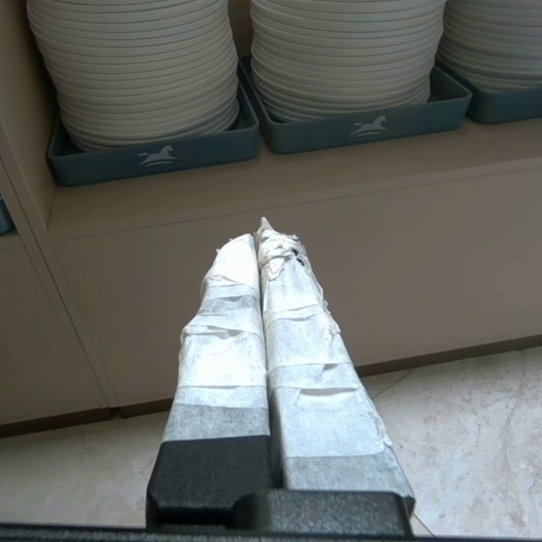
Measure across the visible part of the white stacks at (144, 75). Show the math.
True size ≈ 22.3 cm
Edge pixels: (50, 75), (235, 75)
Size in the image = 235 - 50 = 185 px
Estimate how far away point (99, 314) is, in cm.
63.5
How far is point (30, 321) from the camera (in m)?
0.630
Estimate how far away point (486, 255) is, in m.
0.651
